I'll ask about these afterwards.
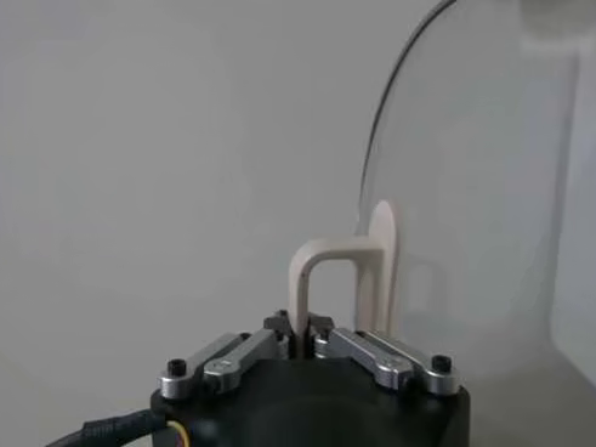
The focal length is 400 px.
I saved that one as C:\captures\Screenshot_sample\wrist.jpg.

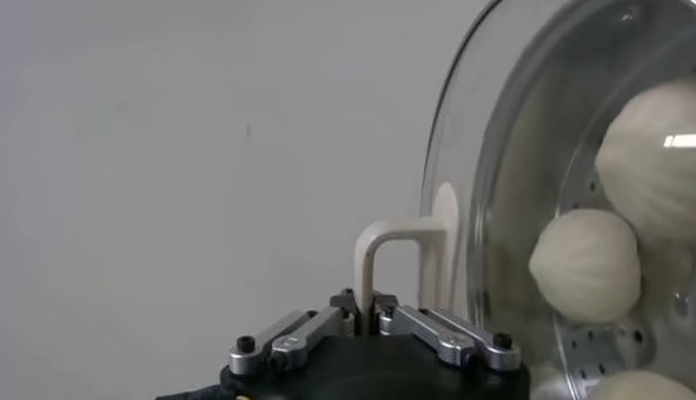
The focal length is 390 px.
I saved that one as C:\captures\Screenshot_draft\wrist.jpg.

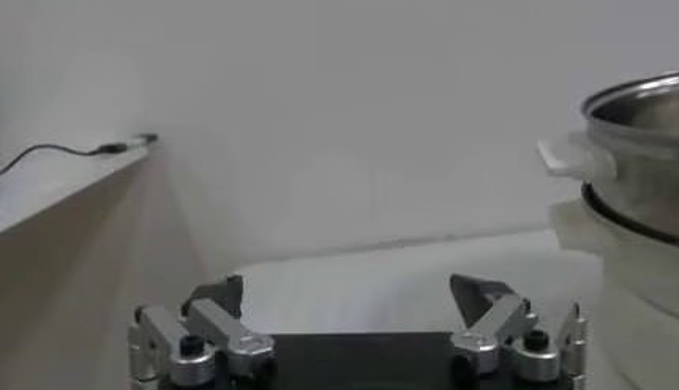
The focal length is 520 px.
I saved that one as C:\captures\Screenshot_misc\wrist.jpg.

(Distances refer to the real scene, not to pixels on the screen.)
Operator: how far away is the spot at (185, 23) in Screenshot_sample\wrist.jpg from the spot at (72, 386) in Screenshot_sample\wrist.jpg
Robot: Straight-line distance, the spot at (72, 386) in Screenshot_sample\wrist.jpg to the spot at (185, 23) in Screenshot_sample\wrist.jpg: 25.4 in.
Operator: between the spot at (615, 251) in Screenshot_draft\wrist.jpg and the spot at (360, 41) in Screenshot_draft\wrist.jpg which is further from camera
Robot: Measured from the camera, the farther of the spot at (615, 251) in Screenshot_draft\wrist.jpg and the spot at (360, 41) in Screenshot_draft\wrist.jpg is the spot at (360, 41) in Screenshot_draft\wrist.jpg.
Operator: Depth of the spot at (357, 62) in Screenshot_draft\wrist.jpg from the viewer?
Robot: From the lens, the spot at (357, 62) in Screenshot_draft\wrist.jpg is about 19.7 in away.
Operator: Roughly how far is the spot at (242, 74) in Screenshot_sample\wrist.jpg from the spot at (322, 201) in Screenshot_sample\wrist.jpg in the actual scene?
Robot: The spot at (242, 74) in Screenshot_sample\wrist.jpg and the spot at (322, 201) in Screenshot_sample\wrist.jpg are 8.2 in apart.
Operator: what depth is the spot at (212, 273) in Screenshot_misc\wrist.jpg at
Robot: The estimated depth of the spot at (212, 273) in Screenshot_misc\wrist.jpg from the camera is 31.6 in.
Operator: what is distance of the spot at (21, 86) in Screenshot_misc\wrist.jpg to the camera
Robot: The spot at (21, 86) in Screenshot_misc\wrist.jpg lies at roughly 28.9 in from the camera.
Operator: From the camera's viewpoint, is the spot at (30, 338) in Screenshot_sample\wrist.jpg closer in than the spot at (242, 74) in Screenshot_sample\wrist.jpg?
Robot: No
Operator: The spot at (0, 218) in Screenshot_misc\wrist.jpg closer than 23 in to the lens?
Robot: Yes
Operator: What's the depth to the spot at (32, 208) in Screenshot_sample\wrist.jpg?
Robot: The estimated depth of the spot at (32, 208) in Screenshot_sample\wrist.jpg from the camera is 24.4 in.
